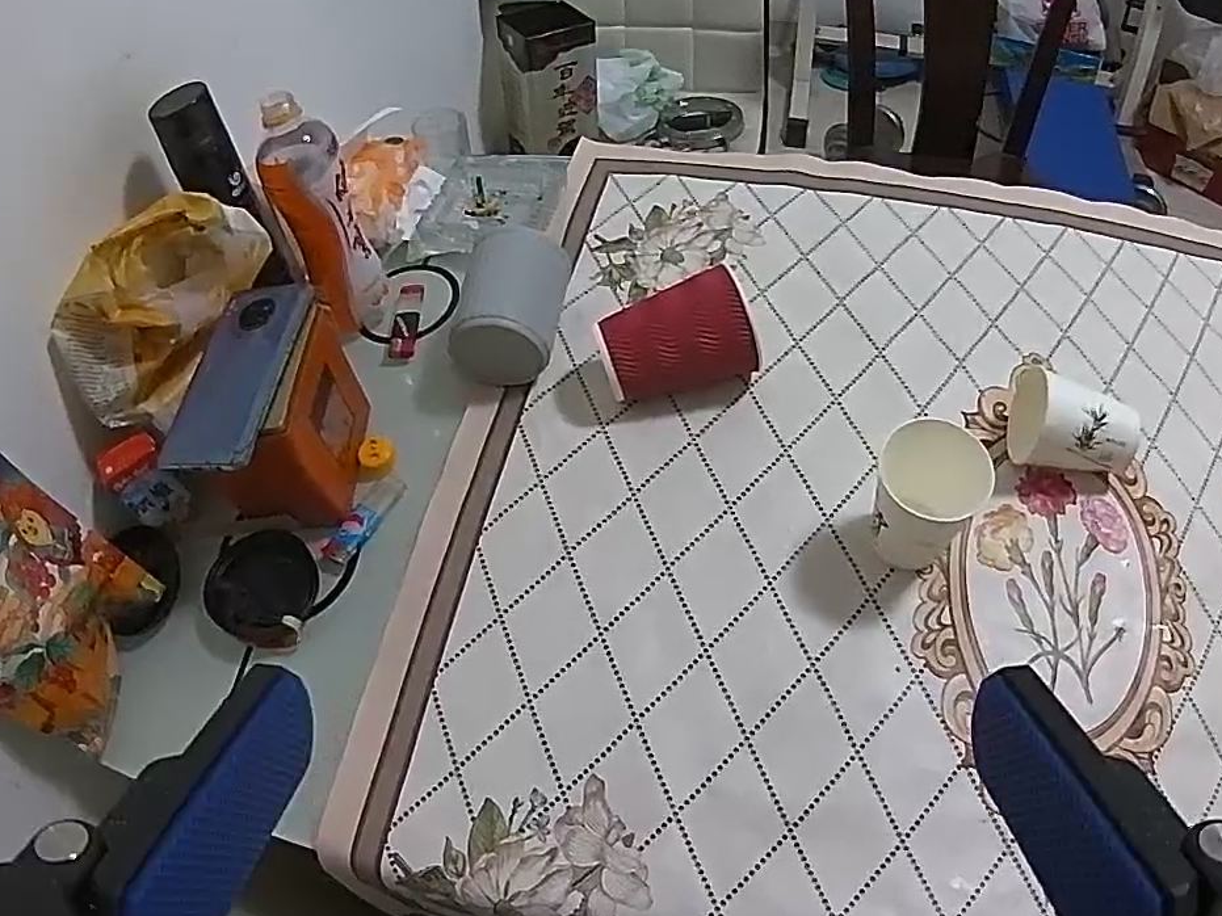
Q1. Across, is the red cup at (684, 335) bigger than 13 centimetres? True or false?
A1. False.

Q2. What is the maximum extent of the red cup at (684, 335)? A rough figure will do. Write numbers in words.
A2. Eleven centimetres.

